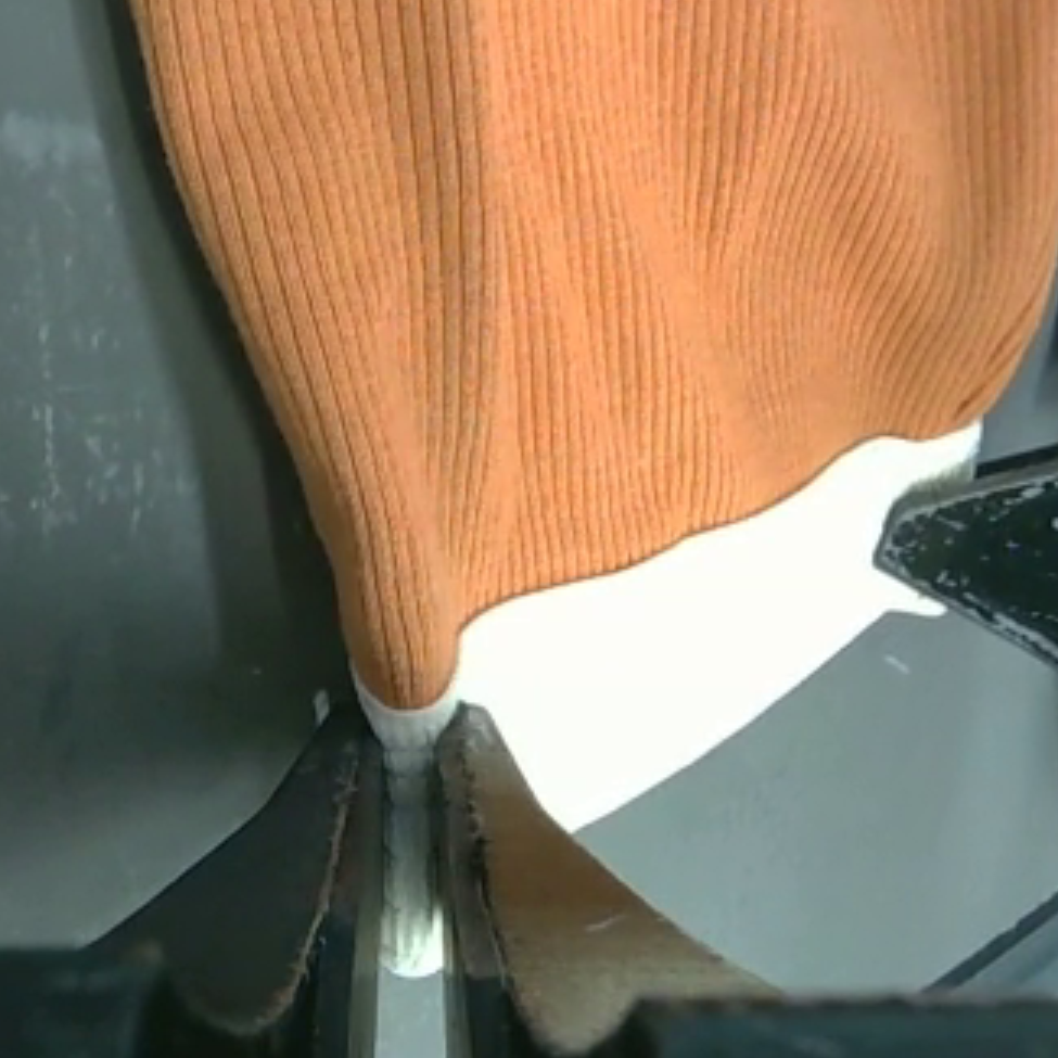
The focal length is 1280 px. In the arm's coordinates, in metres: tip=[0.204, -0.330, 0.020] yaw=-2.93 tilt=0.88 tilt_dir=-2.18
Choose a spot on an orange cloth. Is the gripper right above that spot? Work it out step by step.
Orange cloth: at (620, 131)
Where the gripper would land: (364, 713)
Offset right in the image ≈ 0.028 m
Offset up in the image ≈ 0.068 m
Image right, in the arm's axes = (cos(yaw), sin(yaw)) = (cos(-2.93), sin(-2.93)) = (-0.978, -0.210)
Image up, in the arm's axes = (-sin(yaw), cos(yaw)) = (0.210, -0.978)
Move = offset right · image right + offset up · image up = 0.028 · (-0.978, -0.210) + 0.068 · (0.210, -0.978) = (-0.013, -0.072) m
Target = tip + move = (0.204, -0.330) + (-0.013, -0.072) = (0.191, -0.402) m
Length of the move = √((-0.013)² + (-0.072)²) = 0.073 m
Lined up (within 0.02 m)? 0.073 ≥ 0.02, so no
